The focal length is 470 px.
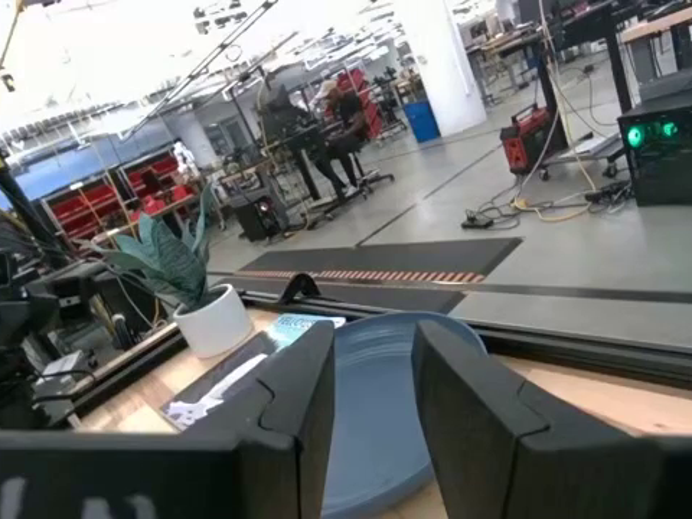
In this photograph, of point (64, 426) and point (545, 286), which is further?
point (545, 286)

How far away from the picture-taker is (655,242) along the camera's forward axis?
2.12 metres

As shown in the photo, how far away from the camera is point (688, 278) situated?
71.50 inches

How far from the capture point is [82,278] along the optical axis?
597 millimetres

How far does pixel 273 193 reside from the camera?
443.8 centimetres

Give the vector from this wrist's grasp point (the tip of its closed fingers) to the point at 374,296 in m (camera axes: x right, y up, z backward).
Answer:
(0.150, -0.191, -2.566)

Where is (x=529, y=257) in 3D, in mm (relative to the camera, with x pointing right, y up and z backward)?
(937, 11, -2419)

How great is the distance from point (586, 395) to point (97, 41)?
4.84 meters

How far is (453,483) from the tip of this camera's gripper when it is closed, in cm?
3.7

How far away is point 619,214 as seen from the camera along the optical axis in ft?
8.18

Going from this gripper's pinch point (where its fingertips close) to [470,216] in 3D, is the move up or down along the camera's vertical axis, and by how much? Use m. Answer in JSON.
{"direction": "up", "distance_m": 0.291}

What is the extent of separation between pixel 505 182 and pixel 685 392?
3357 millimetres

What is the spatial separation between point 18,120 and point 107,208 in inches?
39.08

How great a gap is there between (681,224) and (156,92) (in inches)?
165.58

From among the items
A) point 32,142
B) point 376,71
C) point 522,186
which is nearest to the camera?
point 522,186

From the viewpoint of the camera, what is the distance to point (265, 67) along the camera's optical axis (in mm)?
4633

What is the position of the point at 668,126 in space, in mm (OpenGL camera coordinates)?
(1523, 632, -2253)

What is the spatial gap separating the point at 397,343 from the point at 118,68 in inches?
181.58

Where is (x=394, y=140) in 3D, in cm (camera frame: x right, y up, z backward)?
(55.1, 137.6, -542.8)

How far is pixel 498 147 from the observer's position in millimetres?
4265

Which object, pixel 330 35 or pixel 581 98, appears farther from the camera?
pixel 330 35

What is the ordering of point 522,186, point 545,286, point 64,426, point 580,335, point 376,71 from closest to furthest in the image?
1. point 580,335
2. point 64,426
3. point 545,286
4. point 522,186
5. point 376,71

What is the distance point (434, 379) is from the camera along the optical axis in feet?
0.29

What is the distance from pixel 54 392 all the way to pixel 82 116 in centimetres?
413.9

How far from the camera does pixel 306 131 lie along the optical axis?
14.709 feet

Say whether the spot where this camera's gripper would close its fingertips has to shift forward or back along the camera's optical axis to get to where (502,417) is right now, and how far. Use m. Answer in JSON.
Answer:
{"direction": "back", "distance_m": 0.046}

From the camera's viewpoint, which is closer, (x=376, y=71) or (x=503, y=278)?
(x=503, y=278)
